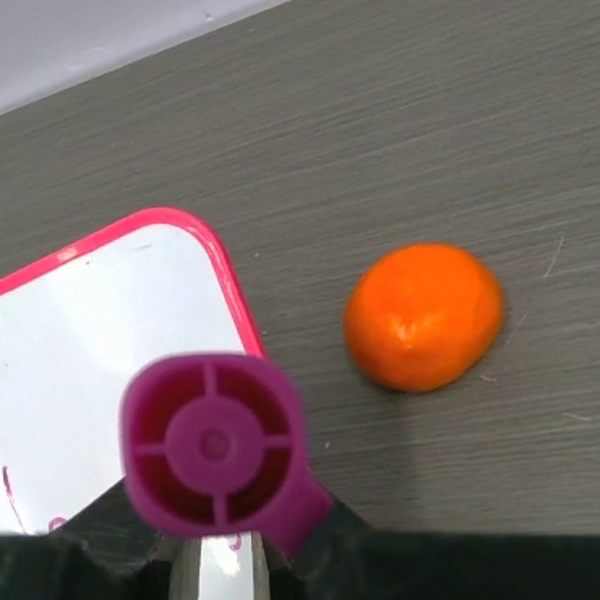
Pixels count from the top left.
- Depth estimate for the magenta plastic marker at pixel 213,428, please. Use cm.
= 6.5
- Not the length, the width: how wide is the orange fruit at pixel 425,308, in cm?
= 8.1
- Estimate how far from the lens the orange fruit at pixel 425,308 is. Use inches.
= 12.4
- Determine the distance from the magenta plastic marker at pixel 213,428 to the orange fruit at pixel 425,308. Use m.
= 0.269
